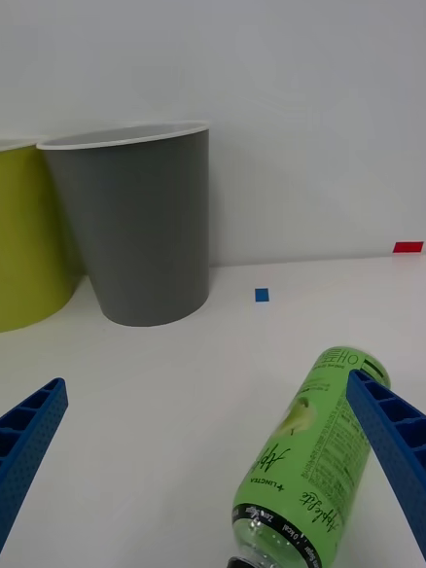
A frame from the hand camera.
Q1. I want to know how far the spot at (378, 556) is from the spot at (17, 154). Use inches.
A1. It comes to 19.4 in.

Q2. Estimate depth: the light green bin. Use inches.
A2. Depth: 18.5 in.

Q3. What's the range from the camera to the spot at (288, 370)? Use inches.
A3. Maybe 15.8 in.

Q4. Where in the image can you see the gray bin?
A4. (140, 236)

